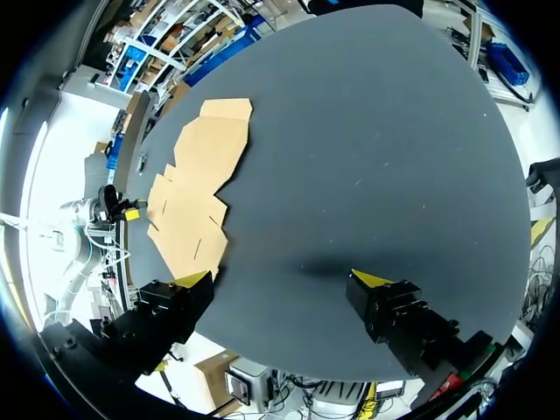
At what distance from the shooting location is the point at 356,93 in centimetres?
19.7

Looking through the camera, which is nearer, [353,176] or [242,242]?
[353,176]

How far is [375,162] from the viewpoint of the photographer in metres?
0.180

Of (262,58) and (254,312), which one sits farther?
(262,58)

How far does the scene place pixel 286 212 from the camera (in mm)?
228

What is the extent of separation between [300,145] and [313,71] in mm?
144

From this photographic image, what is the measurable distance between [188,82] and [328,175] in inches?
106.05

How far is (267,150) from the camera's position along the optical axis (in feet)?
0.840

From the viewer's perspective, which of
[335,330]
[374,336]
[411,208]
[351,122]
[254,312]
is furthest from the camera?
[254,312]

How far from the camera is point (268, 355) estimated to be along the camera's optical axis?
0.701ft

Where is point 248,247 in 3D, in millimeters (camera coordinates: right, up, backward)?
(-46, -51, -251)

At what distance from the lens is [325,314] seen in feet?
0.608

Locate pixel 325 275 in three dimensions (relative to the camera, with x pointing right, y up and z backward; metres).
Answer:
(0.049, -0.072, -0.193)

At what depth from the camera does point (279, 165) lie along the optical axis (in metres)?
0.242

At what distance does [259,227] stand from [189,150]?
28.0 cm

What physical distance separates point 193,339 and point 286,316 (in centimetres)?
204.9

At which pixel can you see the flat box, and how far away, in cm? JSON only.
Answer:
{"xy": [197, 184], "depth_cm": 33.4}

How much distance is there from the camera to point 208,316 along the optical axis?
0.925 feet
